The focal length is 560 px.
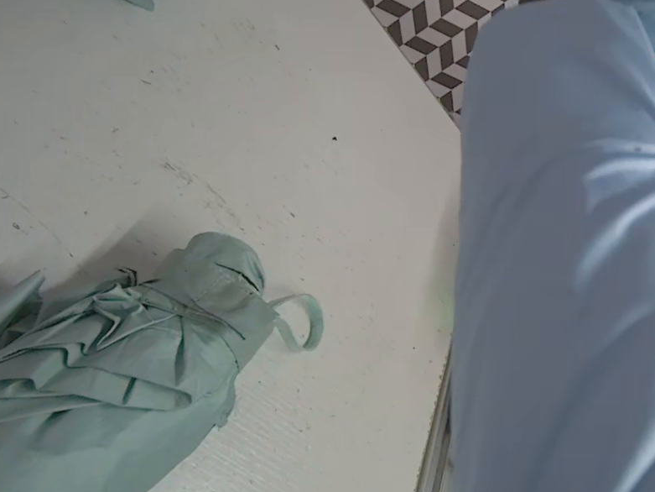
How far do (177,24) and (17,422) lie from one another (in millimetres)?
265

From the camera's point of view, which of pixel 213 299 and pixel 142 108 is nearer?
pixel 213 299

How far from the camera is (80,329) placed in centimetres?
29.0

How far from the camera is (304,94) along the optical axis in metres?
0.503

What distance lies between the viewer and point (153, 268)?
0.365 m

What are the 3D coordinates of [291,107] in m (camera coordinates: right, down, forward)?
(-0.023, -0.102, 0.485)

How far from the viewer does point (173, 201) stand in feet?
1.274

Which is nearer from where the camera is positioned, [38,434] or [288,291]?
[38,434]

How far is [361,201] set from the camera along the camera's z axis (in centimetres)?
50.3

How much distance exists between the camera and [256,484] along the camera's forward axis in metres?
0.356

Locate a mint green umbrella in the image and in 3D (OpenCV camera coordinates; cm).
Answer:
(14,390), at (-10.2, 4.8, 26.7)

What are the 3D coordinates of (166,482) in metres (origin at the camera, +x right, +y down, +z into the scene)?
(-0.069, 0.106, 0.331)

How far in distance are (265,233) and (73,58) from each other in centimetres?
13.4

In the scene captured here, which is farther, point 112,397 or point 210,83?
point 210,83

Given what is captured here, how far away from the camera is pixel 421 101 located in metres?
0.635

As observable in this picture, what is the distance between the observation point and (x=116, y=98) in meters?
0.389

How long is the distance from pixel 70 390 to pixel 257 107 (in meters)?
0.243

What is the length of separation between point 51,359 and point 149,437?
1.77 inches
